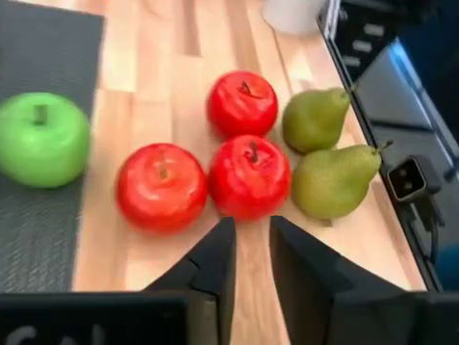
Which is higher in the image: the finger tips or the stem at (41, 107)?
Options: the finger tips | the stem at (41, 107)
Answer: the stem at (41, 107)
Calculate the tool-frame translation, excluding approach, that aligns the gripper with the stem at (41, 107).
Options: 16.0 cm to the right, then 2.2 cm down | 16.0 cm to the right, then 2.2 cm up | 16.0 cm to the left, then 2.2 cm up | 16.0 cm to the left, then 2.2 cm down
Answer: 16.0 cm to the left, then 2.2 cm up
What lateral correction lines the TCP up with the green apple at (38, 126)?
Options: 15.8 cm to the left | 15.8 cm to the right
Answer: 15.8 cm to the left
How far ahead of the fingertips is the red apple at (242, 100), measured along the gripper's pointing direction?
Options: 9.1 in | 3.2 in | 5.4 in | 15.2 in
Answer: 9.1 in
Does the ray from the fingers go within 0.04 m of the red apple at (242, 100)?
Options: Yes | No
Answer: Yes
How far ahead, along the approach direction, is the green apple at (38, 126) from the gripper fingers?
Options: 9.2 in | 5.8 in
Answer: 5.8 in
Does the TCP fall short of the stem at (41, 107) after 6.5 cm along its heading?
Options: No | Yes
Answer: Yes
